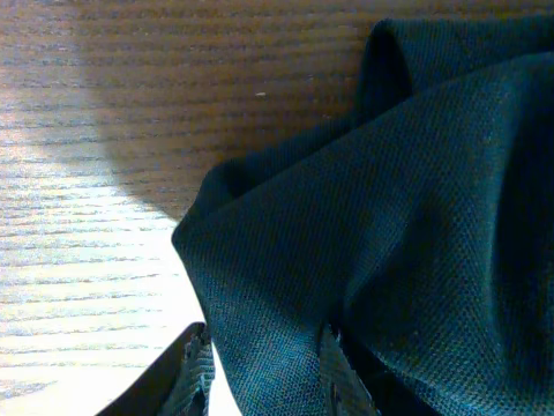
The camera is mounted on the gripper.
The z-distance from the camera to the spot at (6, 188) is 10.1 cm.
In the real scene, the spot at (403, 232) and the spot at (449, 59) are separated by 4.4 cm, point to point.
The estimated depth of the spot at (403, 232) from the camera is 8.0 cm.
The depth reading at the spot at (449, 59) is 8.9 cm.
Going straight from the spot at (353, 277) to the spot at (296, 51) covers 5.8 cm.
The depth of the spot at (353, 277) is 8.1 cm.
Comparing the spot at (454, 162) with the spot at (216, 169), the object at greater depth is the spot at (216, 169).
